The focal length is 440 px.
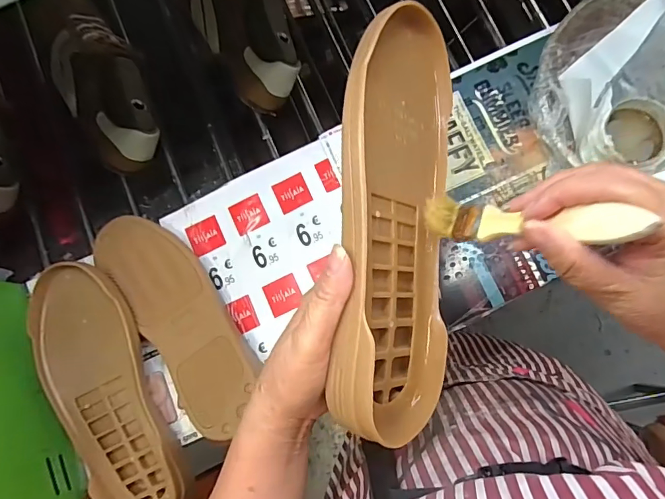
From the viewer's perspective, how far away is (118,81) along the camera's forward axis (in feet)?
1.994

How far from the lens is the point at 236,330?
51.2cm

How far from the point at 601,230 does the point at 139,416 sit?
499 mm

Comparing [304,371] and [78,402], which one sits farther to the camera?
[78,402]

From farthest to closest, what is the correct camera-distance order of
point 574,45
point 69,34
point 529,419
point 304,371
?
1. point 69,34
2. point 574,45
3. point 529,419
4. point 304,371

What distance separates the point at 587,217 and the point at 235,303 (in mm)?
422

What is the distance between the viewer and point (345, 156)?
27.0cm

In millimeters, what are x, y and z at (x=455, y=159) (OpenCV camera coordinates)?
(147, -105, 510)

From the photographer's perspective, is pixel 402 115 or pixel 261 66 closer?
pixel 402 115

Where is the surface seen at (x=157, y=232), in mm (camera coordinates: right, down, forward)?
(-194, -18, 558)

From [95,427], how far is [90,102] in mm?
392

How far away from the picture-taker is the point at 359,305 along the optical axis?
261 millimetres

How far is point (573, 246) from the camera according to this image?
194mm

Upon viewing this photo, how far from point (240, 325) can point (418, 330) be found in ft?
0.904

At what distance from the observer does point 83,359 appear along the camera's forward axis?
52.8 centimetres

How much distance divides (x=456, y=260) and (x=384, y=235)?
0.717 ft

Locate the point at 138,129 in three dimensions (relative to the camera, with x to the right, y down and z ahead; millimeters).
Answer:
(-229, -145, 605)

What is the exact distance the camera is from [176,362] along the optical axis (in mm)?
500

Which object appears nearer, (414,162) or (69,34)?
(414,162)

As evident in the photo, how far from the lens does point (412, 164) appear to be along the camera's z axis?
0.324 meters

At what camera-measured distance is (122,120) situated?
608 millimetres

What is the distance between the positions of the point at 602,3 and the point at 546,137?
0.181 meters

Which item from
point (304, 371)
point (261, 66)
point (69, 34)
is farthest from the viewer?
point (69, 34)
